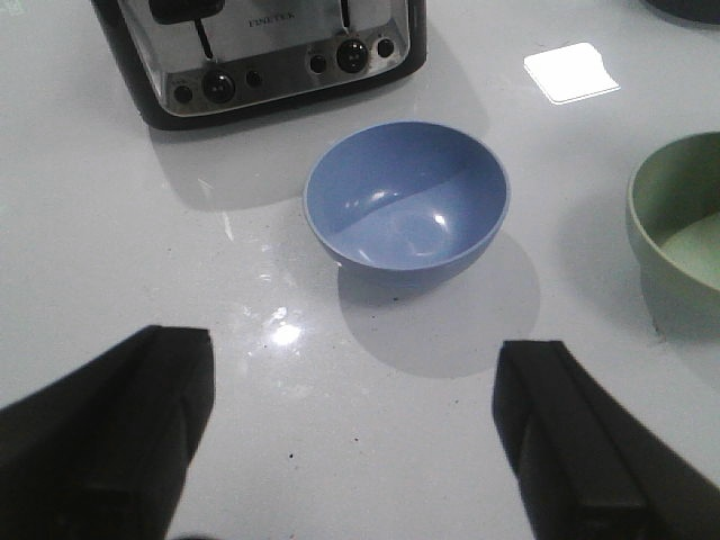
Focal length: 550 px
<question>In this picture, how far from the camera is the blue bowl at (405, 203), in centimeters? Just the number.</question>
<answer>42.1</answer>
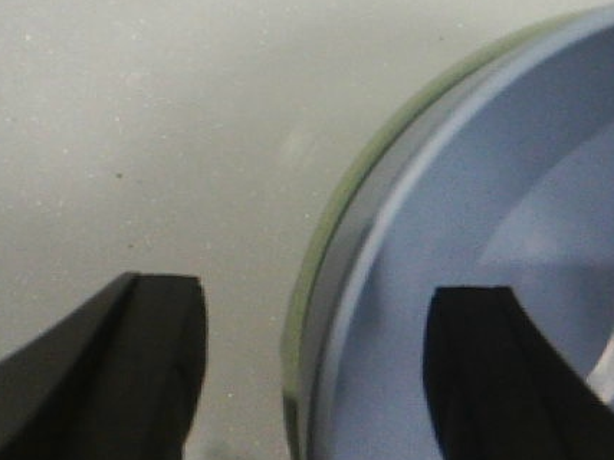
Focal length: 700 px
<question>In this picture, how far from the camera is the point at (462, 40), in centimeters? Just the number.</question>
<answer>17.7</answer>
